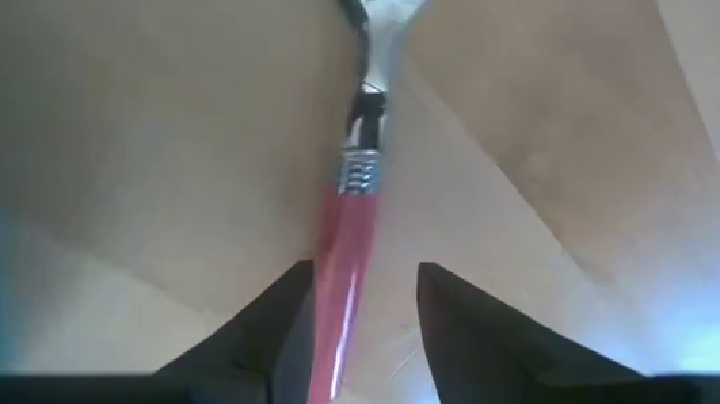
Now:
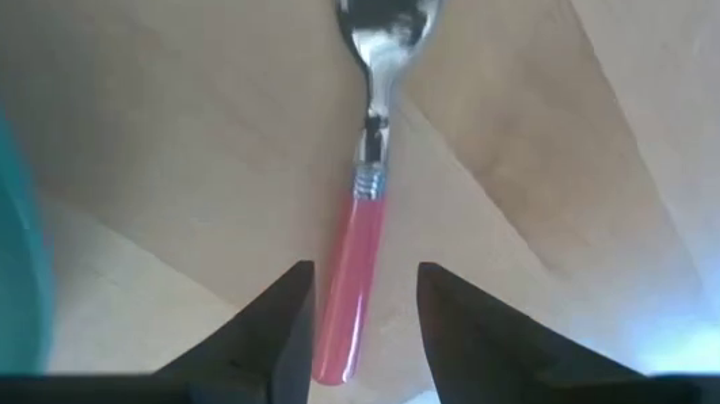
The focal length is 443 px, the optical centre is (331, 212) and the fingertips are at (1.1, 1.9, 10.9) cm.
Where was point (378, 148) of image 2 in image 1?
[375, 130]
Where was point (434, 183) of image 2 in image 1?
[446, 175]
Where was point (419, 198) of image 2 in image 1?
[427, 193]
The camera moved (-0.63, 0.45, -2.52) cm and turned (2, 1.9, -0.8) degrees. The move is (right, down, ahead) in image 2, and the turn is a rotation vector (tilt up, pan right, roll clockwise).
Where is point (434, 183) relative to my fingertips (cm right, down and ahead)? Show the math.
In image 1: (446, 175)
Lens distortion: small
Without the rotation = (446, 175) rotated by (-2, -1.9, 0.8) degrees = (431, 192)
Parallax in y = 192 − 183 = 9 px, too small to triangulate
Estimated depth ≈ 14.4 cm
Right of the camera = (x − centre x) × depth / focal length = (434 − 331) × 14.4 / 443 = 3.3 cm
Down from the camera = (y − centre y) × depth / focal length = (183 − 212) × 14.4 / 443 = -0.9 cm
Offset = (right, down, depth) − fingertips = (3.3, -0.9, 14.4) − (1.1, 1.9, 10.9) = (2.2, -2.8, 3.5) cm
Between the fingers? no
